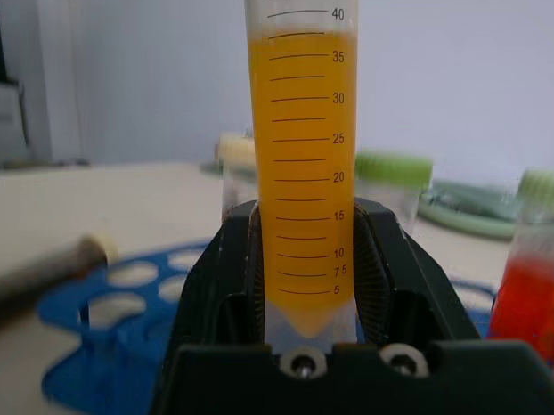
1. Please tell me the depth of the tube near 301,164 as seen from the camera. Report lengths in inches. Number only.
3.3
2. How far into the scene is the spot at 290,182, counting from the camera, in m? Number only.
0.085
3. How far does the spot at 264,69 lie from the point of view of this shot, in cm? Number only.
8.3
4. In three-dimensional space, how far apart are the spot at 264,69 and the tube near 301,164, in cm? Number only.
2.4
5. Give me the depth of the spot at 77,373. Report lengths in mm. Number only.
163
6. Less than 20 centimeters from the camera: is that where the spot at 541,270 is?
yes
